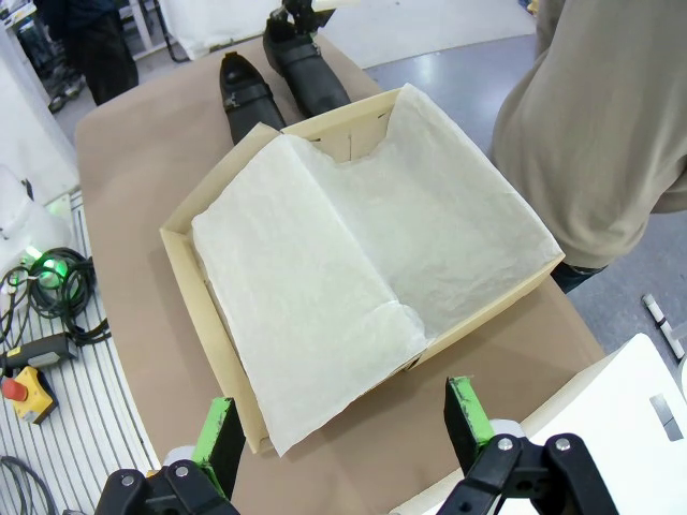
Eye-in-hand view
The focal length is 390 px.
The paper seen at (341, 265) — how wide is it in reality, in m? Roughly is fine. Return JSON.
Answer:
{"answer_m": 0.40}
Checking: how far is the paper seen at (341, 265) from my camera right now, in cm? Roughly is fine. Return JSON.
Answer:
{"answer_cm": 41}
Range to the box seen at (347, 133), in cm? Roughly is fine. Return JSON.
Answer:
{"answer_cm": 55}
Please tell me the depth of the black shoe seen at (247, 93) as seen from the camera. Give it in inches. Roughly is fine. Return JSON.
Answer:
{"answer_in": 23}
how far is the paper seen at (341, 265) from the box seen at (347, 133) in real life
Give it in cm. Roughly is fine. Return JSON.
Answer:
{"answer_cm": 24}
